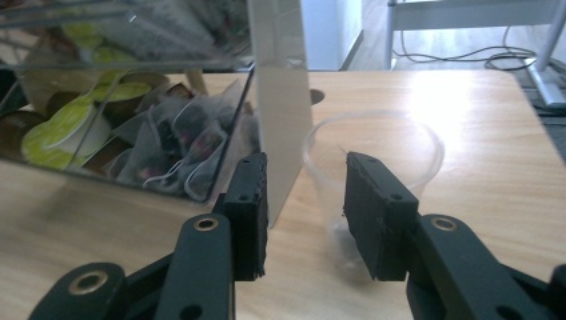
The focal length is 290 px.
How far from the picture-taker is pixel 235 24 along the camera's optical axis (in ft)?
0.570

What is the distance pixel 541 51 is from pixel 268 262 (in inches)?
73.80

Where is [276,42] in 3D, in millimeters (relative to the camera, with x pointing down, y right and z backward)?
(-81, -4, -199)

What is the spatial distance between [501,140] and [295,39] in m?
0.214

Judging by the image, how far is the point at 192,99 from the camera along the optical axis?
0.265 metres

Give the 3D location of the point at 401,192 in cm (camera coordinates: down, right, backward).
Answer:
(0.8, 3.0, -7.4)

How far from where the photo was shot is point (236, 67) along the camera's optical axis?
0.182 meters

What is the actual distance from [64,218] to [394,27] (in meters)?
1.693

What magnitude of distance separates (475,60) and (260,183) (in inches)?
81.73

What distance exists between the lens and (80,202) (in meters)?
0.300

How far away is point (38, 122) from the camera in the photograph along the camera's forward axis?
27.4 cm

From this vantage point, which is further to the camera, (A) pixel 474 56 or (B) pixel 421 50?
(B) pixel 421 50

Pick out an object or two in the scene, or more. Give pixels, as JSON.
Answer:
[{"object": "clear plastic cup", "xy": [329, 180]}]

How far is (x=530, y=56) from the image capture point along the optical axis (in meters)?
1.634

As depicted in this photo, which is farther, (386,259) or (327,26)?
(327,26)

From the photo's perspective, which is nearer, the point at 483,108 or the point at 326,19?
the point at 483,108

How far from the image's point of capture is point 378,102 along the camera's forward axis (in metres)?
0.359

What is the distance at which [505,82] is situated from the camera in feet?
1.152
